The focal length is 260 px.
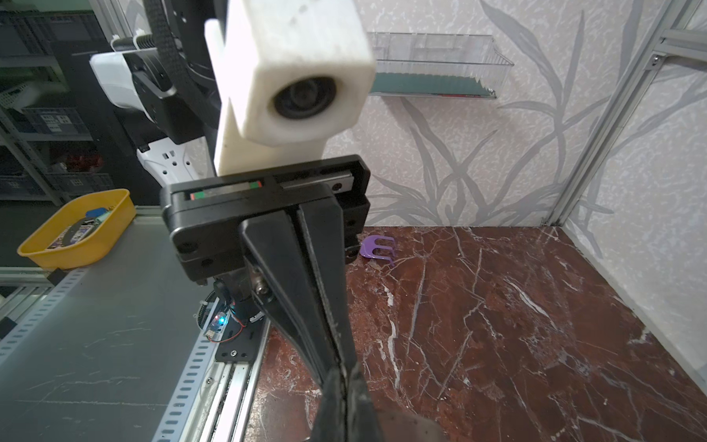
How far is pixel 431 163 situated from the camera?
69.4 centimetres

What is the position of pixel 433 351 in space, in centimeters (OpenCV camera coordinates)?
(14.1, 21.7, 47.2)

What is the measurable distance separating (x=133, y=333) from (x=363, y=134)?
2.028ft

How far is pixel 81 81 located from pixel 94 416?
44.9 centimetres

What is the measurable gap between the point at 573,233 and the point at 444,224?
319 mm

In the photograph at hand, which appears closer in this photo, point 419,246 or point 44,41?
point 419,246

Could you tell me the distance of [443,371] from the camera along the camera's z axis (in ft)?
1.46

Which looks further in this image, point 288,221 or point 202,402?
point 202,402

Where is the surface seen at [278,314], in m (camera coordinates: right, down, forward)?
(-0.040, 0.046, 0.136)

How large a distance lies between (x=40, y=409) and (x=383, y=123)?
2.587ft

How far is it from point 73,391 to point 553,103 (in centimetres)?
105.1

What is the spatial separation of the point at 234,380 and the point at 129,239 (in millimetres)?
510

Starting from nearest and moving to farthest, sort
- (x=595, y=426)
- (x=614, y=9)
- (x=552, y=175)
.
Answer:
(x=595, y=426) → (x=614, y=9) → (x=552, y=175)

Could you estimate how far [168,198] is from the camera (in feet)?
0.36

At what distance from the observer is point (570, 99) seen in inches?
23.83

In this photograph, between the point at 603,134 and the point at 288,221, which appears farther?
the point at 603,134

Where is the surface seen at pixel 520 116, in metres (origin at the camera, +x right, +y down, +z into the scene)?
(0.377, -0.221, 0.627)

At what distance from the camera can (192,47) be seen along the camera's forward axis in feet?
0.46

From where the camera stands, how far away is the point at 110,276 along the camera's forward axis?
23.02 inches

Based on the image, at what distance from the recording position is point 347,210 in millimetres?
153

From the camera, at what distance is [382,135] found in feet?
2.14

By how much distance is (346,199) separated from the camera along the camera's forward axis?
0.16 meters

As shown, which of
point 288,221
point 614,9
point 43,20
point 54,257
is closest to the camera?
point 288,221
